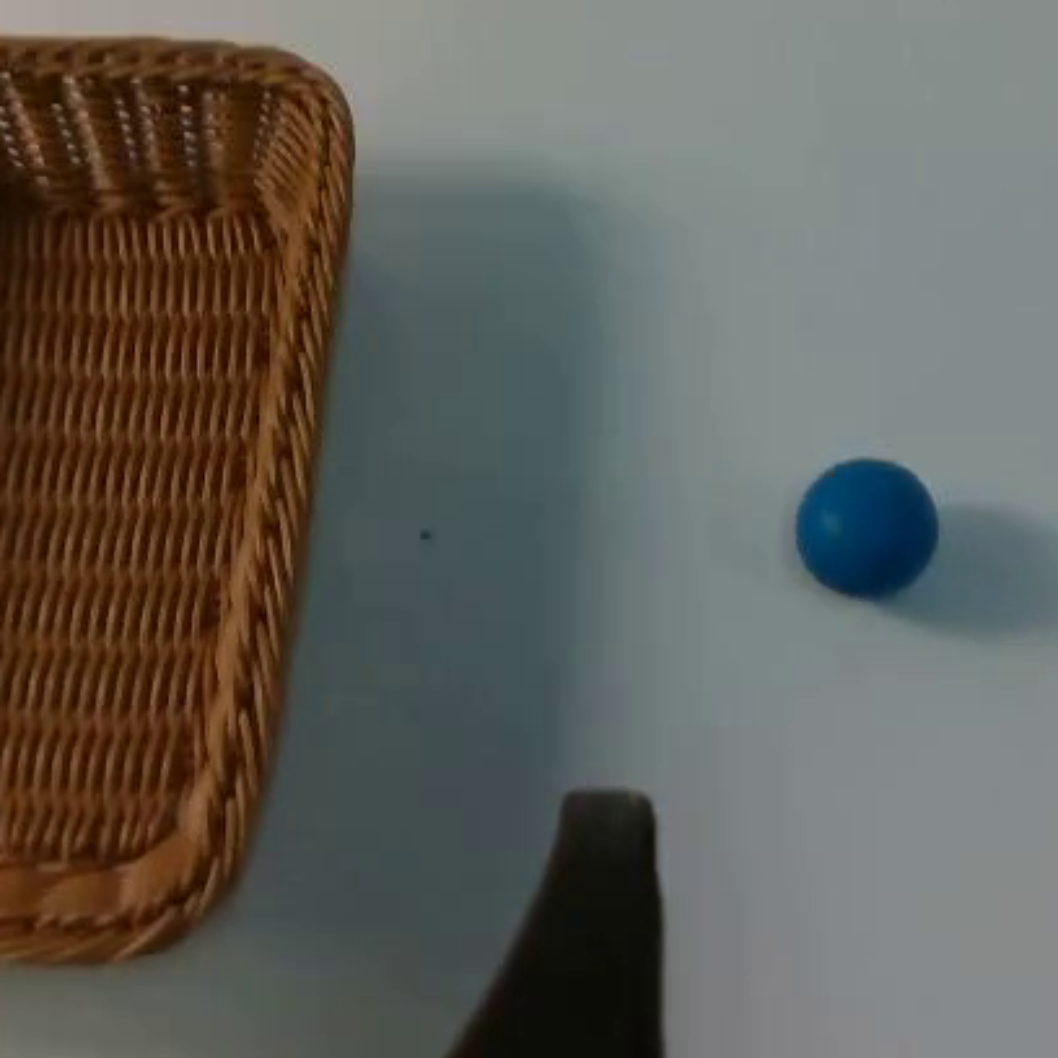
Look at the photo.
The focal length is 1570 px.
What width must the gripper clear to close on the ball? -> 4.4 cm
What is the depth value of the ball? -> 47.7 cm
